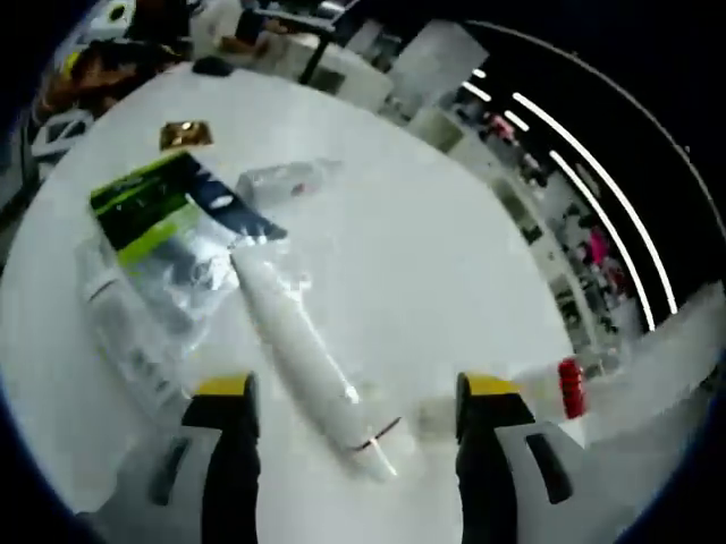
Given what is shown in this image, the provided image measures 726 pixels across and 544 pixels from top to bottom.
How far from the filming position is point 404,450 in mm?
163

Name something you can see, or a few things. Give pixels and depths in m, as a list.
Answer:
- pouch (159,200): 0.137 m

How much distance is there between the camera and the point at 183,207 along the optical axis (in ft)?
0.490

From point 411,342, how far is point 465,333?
0.313 ft

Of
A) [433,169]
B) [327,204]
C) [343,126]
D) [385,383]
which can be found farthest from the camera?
[433,169]

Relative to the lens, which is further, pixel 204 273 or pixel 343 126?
pixel 343 126

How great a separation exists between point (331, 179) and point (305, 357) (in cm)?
22.0

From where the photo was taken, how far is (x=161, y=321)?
10.8cm

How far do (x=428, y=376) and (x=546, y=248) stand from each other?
2.263 m

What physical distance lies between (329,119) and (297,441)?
0.500m

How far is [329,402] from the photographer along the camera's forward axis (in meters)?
0.155

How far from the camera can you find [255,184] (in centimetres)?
17.6

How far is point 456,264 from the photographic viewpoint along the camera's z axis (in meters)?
0.345

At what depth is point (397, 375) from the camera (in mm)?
201

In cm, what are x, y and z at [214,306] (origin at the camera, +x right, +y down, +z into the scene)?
(-9.7, 2.2, 13.8)

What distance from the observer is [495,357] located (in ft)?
0.942

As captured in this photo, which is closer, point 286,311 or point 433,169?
point 286,311

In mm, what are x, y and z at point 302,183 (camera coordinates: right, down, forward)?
(-57, -89, 219)
